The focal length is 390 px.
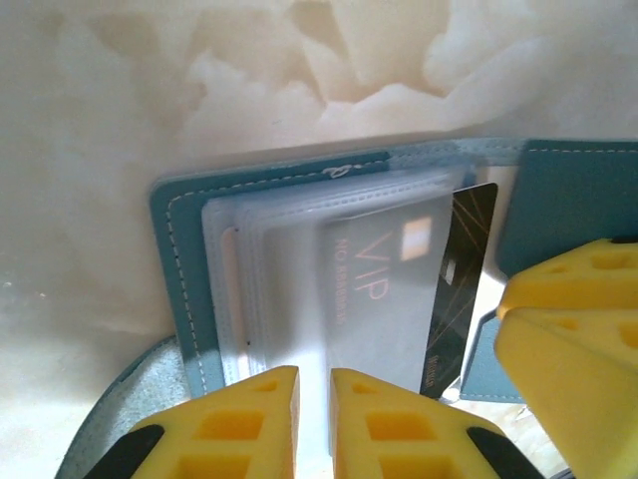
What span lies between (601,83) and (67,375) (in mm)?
175

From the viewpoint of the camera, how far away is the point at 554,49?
11.0 centimetres

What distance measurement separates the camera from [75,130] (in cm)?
7.2

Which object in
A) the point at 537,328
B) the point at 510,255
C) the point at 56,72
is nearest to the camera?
the point at 56,72

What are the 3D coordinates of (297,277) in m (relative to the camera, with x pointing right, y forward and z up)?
(-0.004, 0.093, -0.008)

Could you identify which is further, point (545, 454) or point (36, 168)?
point (545, 454)

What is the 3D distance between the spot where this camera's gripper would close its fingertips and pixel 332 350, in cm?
1.6

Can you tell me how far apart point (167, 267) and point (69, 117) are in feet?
0.11

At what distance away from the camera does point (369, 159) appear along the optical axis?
98 mm

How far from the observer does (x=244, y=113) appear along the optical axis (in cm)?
8.3

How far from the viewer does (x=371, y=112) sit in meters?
0.10

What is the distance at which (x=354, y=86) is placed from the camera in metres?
0.09

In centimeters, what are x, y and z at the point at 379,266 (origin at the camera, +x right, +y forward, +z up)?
(1.8, 10.3, -0.6)

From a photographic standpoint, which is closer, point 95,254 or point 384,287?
point 95,254

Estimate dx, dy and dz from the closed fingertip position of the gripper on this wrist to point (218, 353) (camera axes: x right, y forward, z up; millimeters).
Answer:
(-24, 5, 6)

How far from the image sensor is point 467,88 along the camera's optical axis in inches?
4.07

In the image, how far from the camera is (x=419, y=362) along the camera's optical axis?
0.423 feet

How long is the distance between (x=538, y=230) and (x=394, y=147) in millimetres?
56

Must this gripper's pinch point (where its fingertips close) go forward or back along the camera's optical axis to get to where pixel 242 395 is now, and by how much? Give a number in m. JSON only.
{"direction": "back", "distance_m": 0.018}

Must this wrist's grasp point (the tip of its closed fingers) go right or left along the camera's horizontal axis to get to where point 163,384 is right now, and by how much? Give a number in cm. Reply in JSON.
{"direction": "left", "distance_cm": 3.8}

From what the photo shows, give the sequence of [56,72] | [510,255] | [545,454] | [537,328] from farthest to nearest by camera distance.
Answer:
[545,454], [510,255], [537,328], [56,72]

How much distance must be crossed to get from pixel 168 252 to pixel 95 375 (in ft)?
0.13

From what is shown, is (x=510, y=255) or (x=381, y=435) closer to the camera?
(x=381, y=435)

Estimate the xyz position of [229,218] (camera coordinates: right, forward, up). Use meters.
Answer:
(-0.018, 0.083, 0.005)

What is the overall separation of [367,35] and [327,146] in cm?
2.6

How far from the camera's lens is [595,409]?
0.08 meters

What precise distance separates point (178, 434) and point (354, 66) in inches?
3.19
